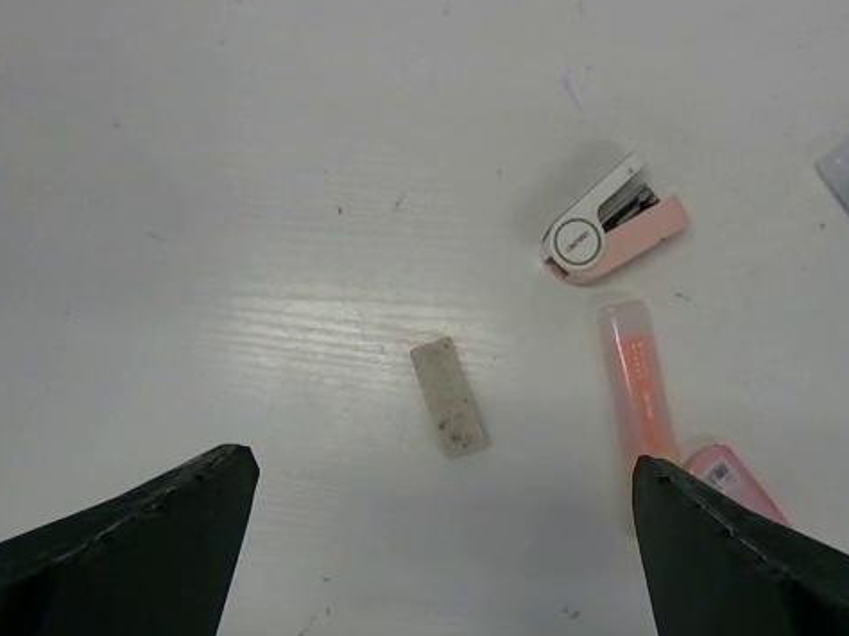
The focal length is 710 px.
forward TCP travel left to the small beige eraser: 129 millimeters.
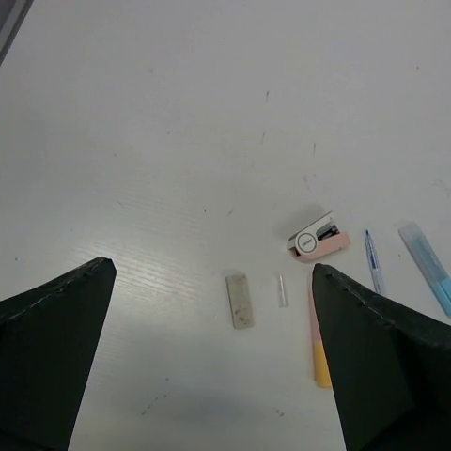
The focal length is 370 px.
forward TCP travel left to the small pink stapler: 162 millimeters.
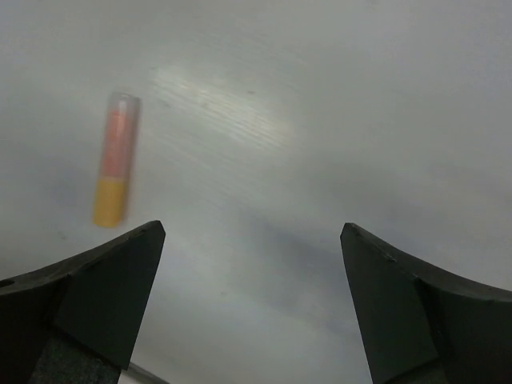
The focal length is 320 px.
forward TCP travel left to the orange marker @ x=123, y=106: 146 millimeters.
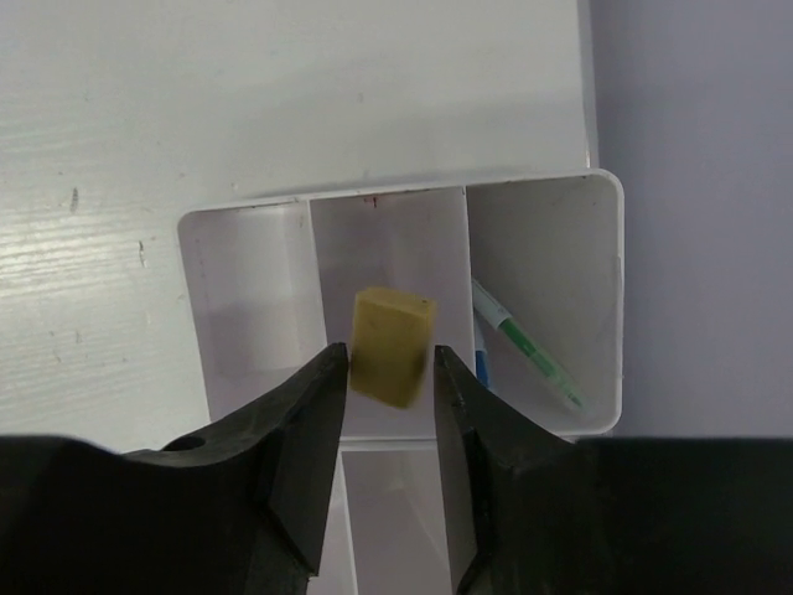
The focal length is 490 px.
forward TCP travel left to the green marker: 49 millimeters.
